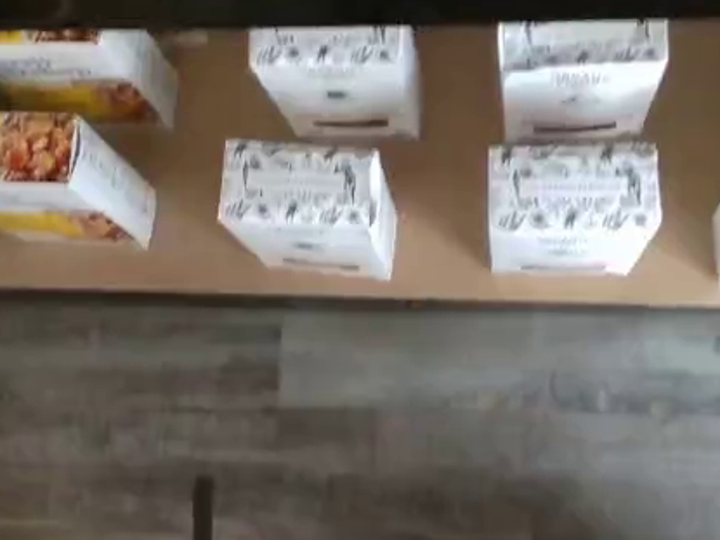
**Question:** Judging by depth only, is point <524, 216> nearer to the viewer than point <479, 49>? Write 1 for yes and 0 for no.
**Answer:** 1

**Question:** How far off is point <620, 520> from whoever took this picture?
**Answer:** 38.1 inches

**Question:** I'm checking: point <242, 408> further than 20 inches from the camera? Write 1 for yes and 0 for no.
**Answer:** 1

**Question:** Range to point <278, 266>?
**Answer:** 38.5 inches

